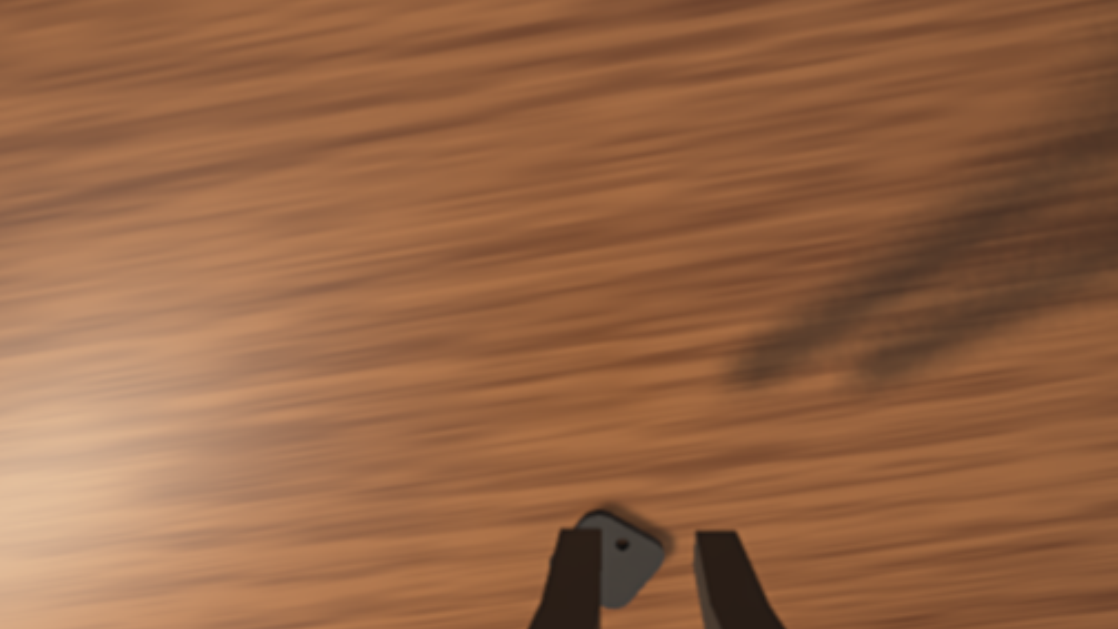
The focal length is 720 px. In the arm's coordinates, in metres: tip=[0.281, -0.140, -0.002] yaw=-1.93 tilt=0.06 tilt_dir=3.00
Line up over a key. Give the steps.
Key: pixel (623, 558)
Where the gripper would land: (639, 459)
Offset right in the picture ≈ -0.004 m
Offset up in the picture ≈ -0.030 m
Picture right, in the arm's axes = (cos(yaw), sin(yaw)) = (cos(-1.93), sin(-1.93)) = (-0.352, -0.936)
Picture up, in the arm's axes = (-sin(yaw), cos(yaw)) = (0.936, -0.352)
Move = offset right * picture right + offset up * picture up = -0.004 * (-0.352, -0.936) + (-0.030) * (0.936, -0.352) = (-0.027, 0.014) m
New position = tip + move = (0.281, -0.140) + (-0.027, 0.014) = (0.254, -0.126) m
Distance to move = sqrt((-0.027)^2 + 0.014^2) = 0.030 m
Lined up already (within 0.02 m)? 0.030 >= 0.02, so no
